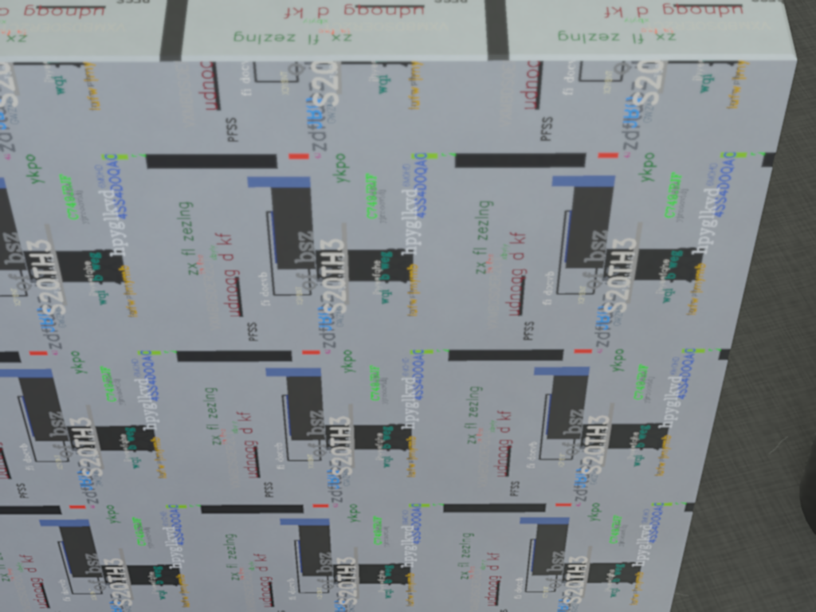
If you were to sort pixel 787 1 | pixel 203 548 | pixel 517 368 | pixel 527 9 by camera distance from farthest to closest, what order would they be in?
pixel 787 1 → pixel 203 548 → pixel 517 368 → pixel 527 9

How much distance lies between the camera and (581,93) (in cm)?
33.1

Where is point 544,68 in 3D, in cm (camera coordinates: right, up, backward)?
(2.6, 4.5, -32.6)

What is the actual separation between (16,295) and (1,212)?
2.6cm

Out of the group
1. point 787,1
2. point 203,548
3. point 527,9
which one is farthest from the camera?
point 787,1

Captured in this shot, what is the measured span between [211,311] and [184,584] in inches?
4.54

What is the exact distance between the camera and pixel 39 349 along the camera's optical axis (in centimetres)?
38.9

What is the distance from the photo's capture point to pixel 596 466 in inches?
16.73

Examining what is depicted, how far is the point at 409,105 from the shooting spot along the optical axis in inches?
13.10

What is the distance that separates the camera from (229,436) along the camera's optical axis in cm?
41.4

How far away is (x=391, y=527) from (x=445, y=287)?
0.096 metres

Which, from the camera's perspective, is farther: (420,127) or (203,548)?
(203,548)

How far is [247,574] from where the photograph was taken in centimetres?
46.2

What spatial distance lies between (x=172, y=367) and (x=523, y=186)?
0.320ft

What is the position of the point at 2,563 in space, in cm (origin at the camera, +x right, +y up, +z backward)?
(-10.8, -6.9, -45.7)

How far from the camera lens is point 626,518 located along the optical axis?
0.443m

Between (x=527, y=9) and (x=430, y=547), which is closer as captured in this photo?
(x=527, y=9)

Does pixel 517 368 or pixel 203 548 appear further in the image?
pixel 203 548

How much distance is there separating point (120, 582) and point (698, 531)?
0.230m

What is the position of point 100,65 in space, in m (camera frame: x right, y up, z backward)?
(-0.059, 0.046, -0.324)

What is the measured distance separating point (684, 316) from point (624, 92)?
0.230 feet

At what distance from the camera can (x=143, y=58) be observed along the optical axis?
32.4cm

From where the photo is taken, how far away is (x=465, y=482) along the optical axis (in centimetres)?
43.0
